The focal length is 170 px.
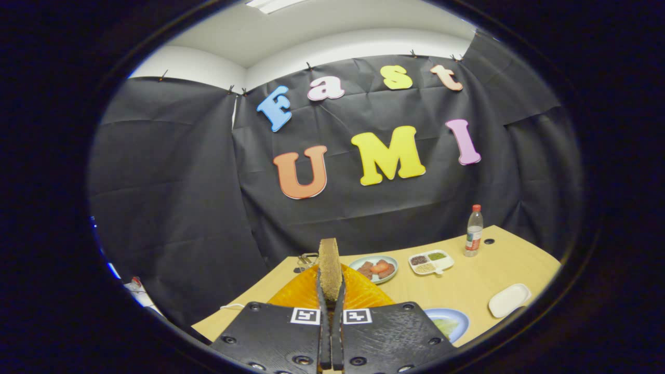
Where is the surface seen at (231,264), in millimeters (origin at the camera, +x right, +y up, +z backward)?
(-600, -485, -718)

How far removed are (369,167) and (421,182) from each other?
295mm

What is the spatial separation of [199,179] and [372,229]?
39.44 inches

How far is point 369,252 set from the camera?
862 millimetres

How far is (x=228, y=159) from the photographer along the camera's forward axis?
2.878 ft

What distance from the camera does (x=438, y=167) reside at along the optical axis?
0.78 m

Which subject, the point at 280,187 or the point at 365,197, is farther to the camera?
the point at 280,187

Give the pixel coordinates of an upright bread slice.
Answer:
(329,267)

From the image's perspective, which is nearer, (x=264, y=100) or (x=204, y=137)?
(x=204, y=137)

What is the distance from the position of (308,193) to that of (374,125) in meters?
0.57

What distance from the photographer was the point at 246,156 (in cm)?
92.6

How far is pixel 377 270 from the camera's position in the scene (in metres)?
0.55

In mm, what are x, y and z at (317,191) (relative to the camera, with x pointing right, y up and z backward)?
(-110, -12, -910)

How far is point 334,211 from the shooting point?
89.2 centimetres

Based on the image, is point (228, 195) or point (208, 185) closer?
point (208, 185)

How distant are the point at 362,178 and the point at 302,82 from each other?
859mm

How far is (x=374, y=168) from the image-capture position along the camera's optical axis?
2.812 ft

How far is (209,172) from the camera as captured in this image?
0.74 m
